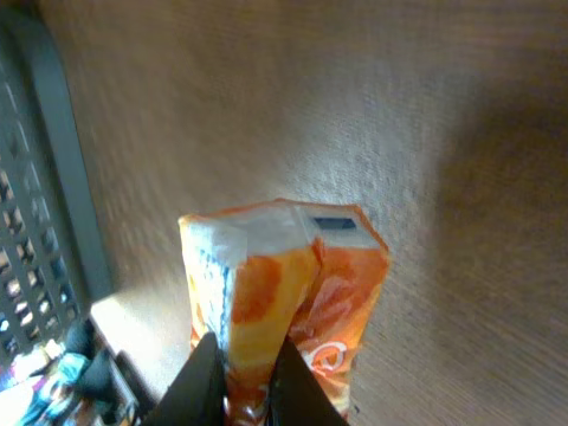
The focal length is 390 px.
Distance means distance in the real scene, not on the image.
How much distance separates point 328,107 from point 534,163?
2.27 inches

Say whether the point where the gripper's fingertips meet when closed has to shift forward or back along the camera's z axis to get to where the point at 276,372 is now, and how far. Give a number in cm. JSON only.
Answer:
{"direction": "back", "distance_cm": 2.1}

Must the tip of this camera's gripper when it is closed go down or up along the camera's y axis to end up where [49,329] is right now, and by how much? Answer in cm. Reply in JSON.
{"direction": "down", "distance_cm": 9.6}

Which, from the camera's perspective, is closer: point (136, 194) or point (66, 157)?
point (136, 194)

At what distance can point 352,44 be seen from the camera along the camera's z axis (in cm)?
10.9

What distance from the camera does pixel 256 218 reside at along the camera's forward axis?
0.08 metres

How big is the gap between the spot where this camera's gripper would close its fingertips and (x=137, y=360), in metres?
0.47

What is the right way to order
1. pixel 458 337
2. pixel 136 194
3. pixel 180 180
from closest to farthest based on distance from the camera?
1. pixel 458 337
2. pixel 180 180
3. pixel 136 194

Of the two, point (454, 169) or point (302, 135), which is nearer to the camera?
point (454, 169)

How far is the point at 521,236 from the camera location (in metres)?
0.10

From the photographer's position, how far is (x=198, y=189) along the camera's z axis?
0.21 meters

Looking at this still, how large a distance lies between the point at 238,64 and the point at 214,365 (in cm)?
11.3

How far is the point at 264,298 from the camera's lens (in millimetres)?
71

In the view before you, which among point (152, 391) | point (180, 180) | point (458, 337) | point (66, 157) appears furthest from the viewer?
point (152, 391)

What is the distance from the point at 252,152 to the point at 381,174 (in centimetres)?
6.1

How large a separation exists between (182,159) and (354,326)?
14.8 cm

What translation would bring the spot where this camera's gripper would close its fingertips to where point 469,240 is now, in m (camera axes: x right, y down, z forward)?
(0.058, -0.027, 0.010)

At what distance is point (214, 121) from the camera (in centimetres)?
17.2

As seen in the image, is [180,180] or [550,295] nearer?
[550,295]

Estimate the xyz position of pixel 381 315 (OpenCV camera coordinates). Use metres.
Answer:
(0.033, 0.035, 0.137)

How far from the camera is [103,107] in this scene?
271 millimetres

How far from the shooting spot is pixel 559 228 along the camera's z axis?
0.09 metres

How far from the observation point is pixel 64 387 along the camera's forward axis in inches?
66.43

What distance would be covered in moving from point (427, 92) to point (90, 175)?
1.131 ft

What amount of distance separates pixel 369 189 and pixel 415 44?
0.04 meters

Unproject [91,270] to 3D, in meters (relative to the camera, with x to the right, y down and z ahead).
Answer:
(-0.221, 0.066, 0.420)

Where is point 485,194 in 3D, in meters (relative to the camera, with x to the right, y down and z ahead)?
(0.048, -0.004, 0.098)
